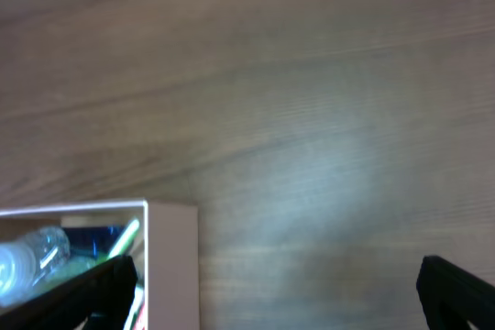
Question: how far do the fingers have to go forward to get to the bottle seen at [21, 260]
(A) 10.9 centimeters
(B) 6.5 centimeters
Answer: (A)

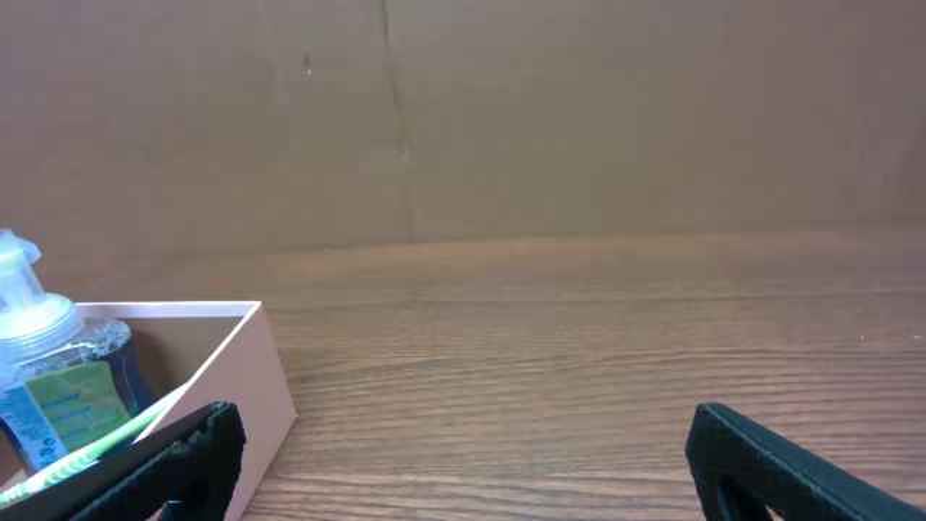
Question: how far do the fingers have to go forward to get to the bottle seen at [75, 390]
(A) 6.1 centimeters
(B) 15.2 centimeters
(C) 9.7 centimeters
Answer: (B)

